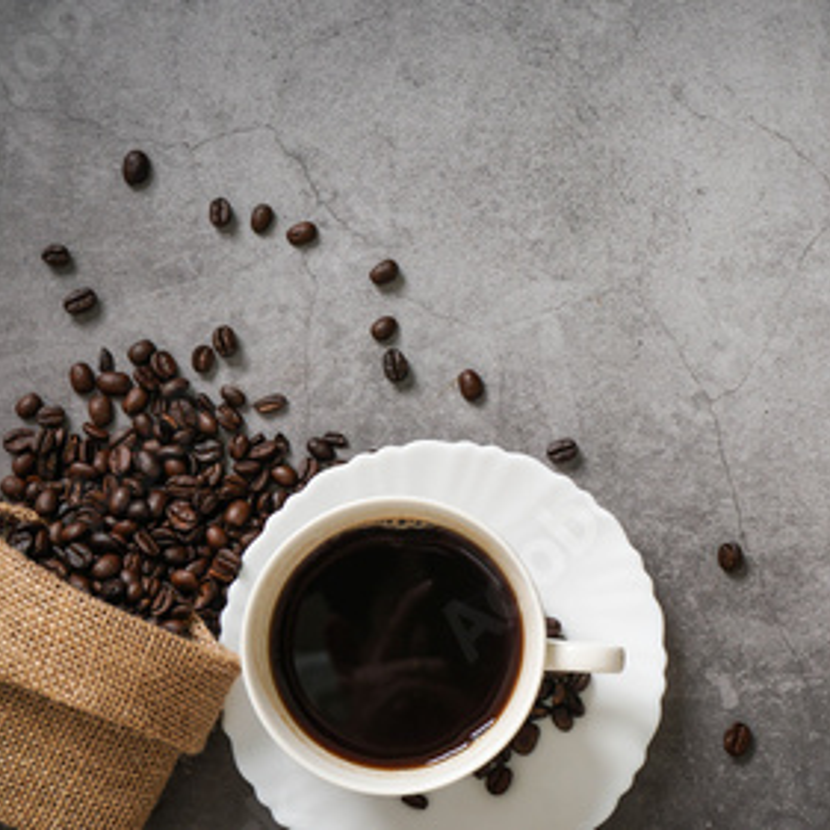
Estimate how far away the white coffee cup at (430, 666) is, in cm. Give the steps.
Opposite edges: (270, 736), (521, 561)
Physical size ≈ 10.3 cm
Apparent size = √((521 - 270)² + (736 - 561)²) = 306 px
Focal length ≈ 2260 px
Distance from the camera = focal length × physical size / apparent size = 2260 × 10.3 / 306 = 76.1 cm
